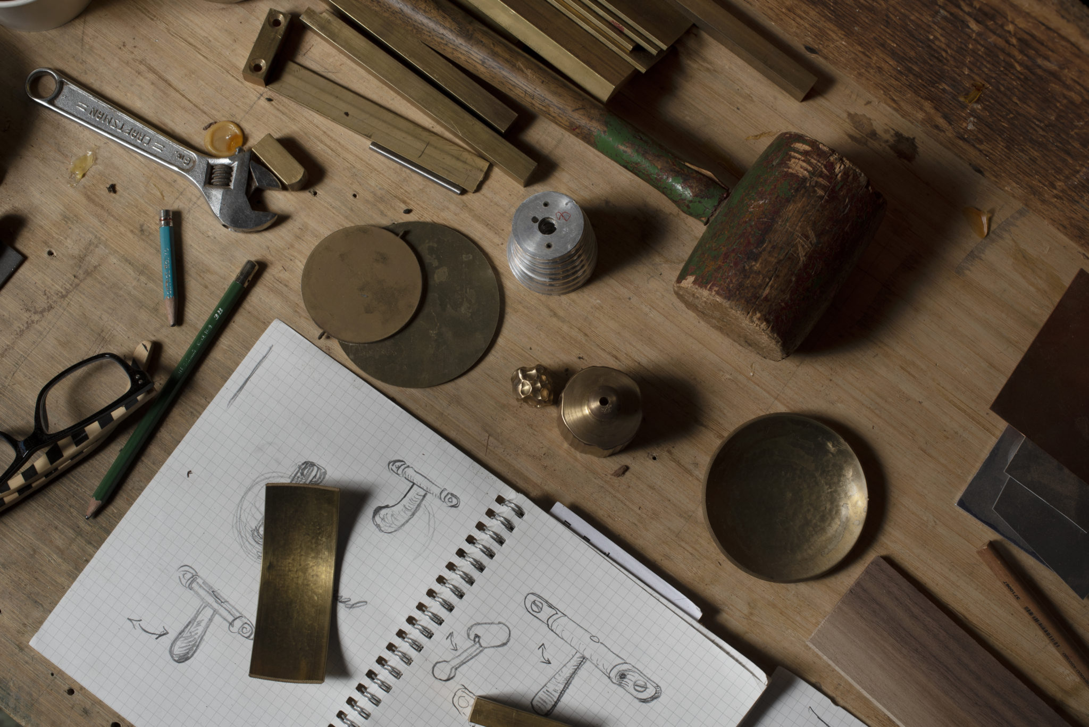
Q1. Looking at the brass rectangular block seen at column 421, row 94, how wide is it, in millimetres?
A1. 14 mm

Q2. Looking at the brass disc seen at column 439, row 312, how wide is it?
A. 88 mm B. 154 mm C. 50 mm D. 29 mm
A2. A.

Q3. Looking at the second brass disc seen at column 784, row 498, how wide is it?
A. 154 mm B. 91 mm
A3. B.

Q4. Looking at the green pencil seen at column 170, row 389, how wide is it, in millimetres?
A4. 9 mm

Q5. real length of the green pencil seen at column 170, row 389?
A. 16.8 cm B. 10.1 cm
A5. A.

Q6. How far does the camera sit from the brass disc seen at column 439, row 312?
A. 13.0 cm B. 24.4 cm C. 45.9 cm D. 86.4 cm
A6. C.

